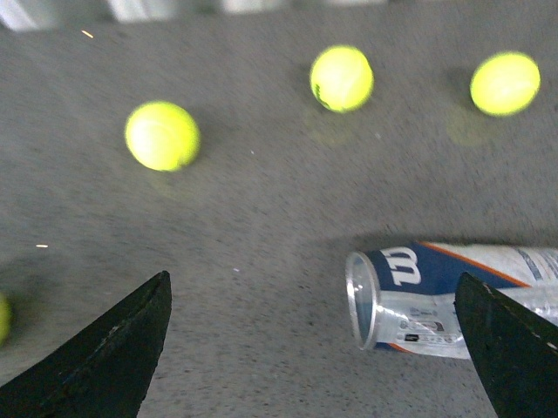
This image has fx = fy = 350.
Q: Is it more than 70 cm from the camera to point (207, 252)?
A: no
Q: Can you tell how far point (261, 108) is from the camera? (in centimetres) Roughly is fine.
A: 41
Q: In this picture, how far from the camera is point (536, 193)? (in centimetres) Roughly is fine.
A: 37
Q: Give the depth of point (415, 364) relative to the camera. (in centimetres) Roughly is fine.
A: 30
